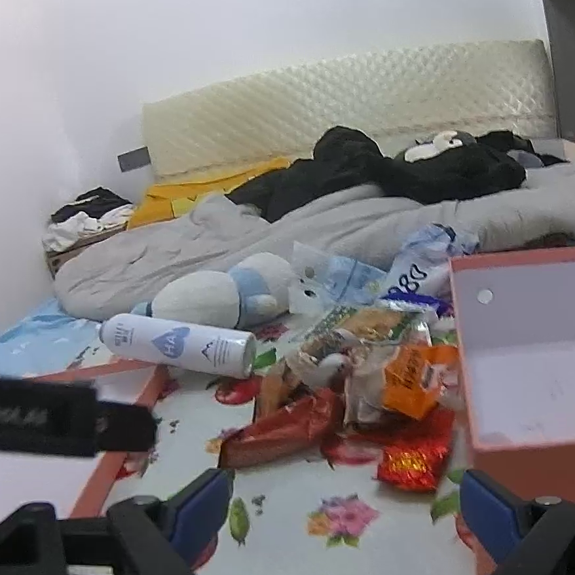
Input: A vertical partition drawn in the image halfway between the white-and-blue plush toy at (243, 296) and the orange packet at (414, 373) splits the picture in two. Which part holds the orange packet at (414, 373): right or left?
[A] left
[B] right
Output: B
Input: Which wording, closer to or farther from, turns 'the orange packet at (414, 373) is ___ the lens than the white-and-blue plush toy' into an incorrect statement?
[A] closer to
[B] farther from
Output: B
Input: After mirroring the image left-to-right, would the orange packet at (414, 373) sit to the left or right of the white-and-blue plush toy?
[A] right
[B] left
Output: B
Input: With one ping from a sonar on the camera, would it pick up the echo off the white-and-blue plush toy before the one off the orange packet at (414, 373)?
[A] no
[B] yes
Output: A
